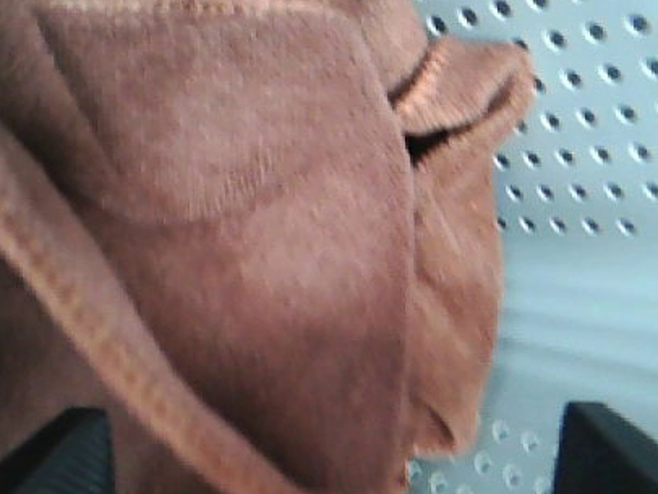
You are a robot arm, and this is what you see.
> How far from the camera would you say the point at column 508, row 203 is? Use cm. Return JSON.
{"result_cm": 22.4}
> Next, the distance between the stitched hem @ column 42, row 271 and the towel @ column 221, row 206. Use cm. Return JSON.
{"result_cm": 5.0}
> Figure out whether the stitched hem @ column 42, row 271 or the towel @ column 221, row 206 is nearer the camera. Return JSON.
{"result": "stitched hem"}
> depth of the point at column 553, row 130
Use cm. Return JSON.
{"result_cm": 19.8}
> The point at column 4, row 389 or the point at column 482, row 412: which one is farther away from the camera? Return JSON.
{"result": "point at column 482, row 412"}
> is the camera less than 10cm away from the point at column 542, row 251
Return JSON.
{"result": false}
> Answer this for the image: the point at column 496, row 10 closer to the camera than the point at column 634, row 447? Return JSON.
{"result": false}
